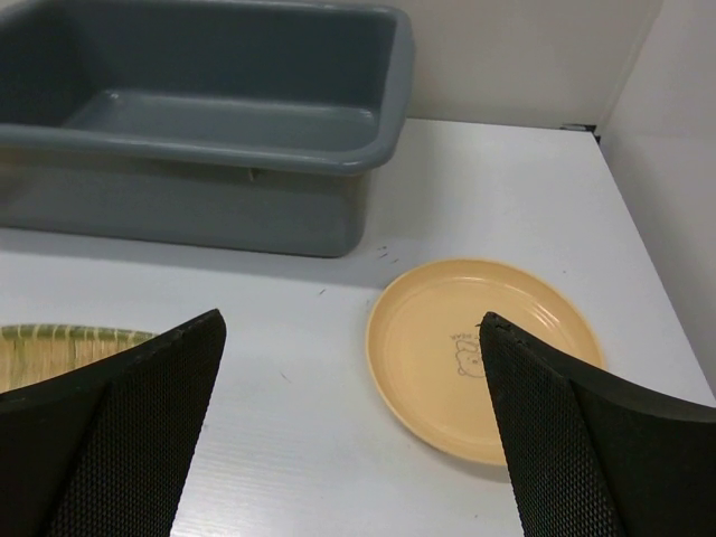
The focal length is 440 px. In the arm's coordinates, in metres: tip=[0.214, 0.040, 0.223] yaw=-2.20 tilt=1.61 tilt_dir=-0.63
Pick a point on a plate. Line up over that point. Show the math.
Plate: at (423, 324)
Where the gripper would land: (357, 499)
Gap right in the picture: about 0.058 m
Gap up in the picture: about 0.147 m
Picture right, in the arm's axes = (cos(yaw), sin(yaw)) = (cos(-2.20), sin(-2.20)) = (-0.589, -0.808)
Picture up, in the arm's axes = (-sin(yaw), cos(yaw)) = (0.808, -0.589)
Move = gap right * picture right + gap up * picture up = 0.058 * (-0.589, -0.808) + 0.147 * (0.808, -0.589) = (0.085, -0.133) m
New position = tip + move = (0.214, 0.040) + (0.085, -0.133) = (0.299, -0.093) m
Length of the move = sqrt(0.085^2 + (-0.133)^2) = 0.158 m
Lined up already (within 0.02 m)? 0.158 >= 0.02, so no
